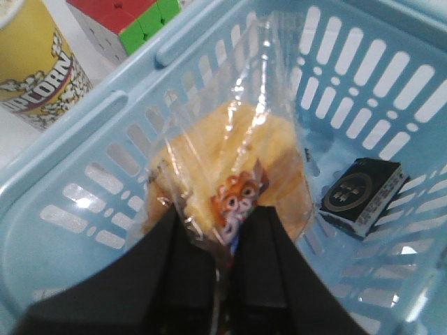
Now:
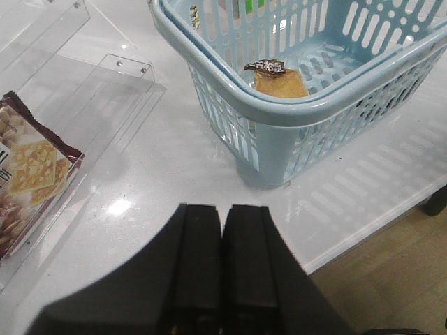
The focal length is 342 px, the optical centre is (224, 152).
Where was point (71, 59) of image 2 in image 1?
out of view
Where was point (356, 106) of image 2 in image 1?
hidden
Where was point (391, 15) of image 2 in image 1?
[353, 92]
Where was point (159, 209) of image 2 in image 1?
out of view
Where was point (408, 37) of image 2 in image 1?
[380, 122]
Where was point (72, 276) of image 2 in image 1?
out of view
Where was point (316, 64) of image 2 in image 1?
hidden
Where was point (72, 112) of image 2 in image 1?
out of view
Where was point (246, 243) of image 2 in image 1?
on the gripper
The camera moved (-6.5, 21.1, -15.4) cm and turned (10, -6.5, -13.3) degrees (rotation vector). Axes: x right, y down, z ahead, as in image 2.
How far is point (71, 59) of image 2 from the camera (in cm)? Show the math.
Match in image 1: out of view, so can't triangulate
Depth: about 58.1 cm
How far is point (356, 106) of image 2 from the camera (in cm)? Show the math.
Match in image 1: hidden, so can't triangulate
Depth: about 35.5 cm
